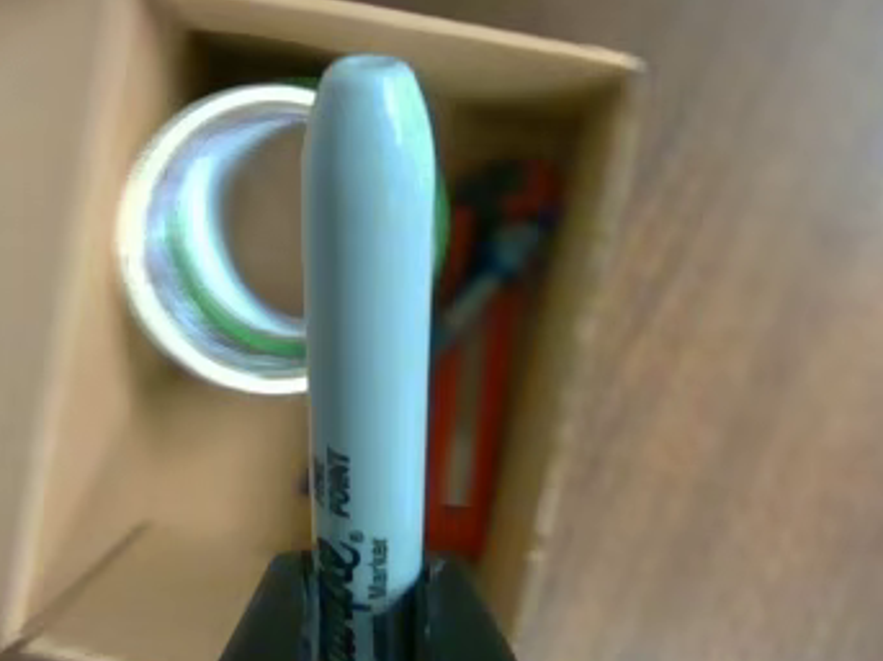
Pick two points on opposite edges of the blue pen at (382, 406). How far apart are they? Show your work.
Actual span ≈ 1.1 cm
Edges: (310, 406), (426, 406)
Apparent span = 426 − 310 = 116 px
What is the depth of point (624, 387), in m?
0.32
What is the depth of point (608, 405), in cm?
31.6
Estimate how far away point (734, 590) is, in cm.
31.7
